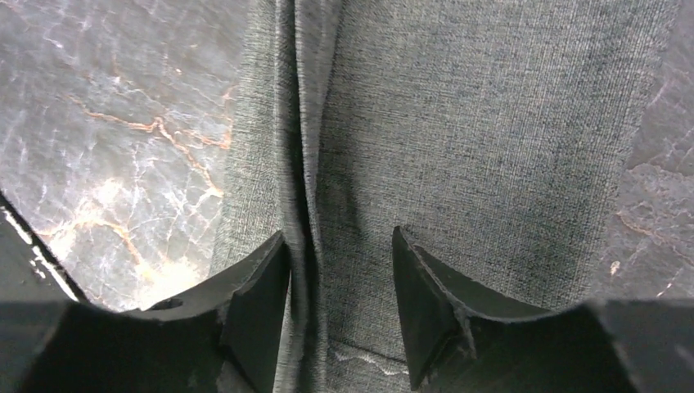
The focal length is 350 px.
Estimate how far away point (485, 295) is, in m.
0.080
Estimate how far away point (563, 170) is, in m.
0.142
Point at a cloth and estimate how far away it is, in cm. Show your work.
Location: (437, 116)
Endpoints: (225, 196), (615, 196)
Apparent size = 615 - 225 = 390 px
Actual size: about 17.0 cm
Depth = focal length * actual size / apparent size = 350 * 17.0 / 390 = 15.3 cm
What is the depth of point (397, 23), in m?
0.154
